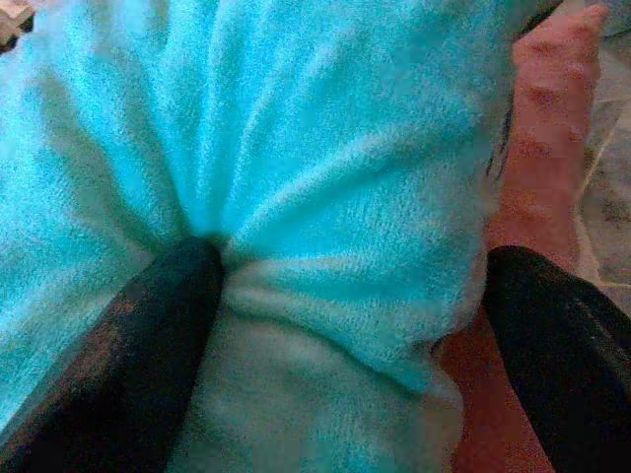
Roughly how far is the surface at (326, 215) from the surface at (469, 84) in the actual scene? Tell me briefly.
approx 3.7 centimeters

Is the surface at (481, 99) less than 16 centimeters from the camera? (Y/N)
Y

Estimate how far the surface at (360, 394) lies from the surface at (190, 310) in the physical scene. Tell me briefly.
My estimate is 3.7 centimeters.

